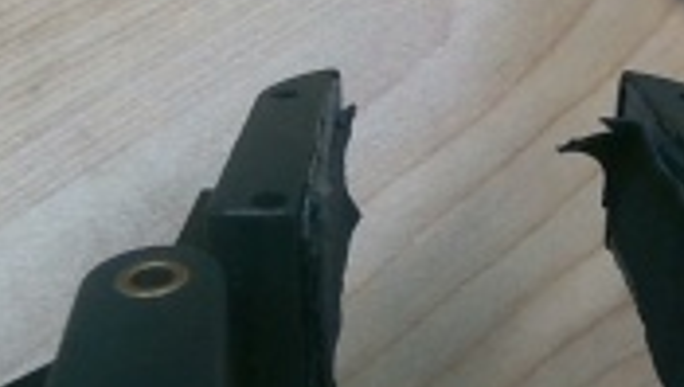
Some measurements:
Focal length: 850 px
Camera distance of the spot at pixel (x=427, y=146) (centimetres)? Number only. 13.7
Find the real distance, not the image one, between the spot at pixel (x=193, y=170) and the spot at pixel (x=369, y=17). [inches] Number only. 1.6
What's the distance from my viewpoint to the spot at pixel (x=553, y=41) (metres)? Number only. 0.144
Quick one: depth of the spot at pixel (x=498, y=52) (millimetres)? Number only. 143
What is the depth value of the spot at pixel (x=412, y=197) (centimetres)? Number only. 13.3
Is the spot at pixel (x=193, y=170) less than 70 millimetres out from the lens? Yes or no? No
